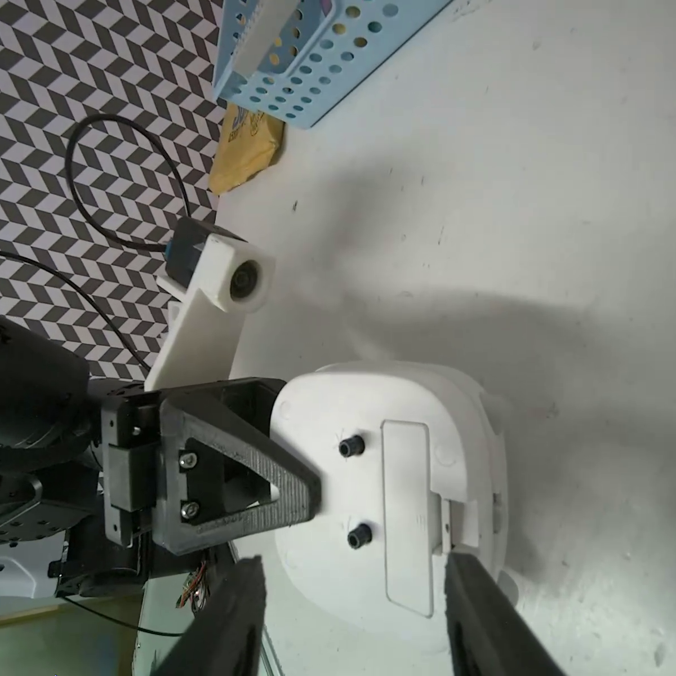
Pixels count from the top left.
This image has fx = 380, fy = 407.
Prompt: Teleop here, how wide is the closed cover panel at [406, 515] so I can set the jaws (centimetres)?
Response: 1.6cm.

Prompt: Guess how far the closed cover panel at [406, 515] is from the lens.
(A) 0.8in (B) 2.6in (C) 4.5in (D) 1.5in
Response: (C)

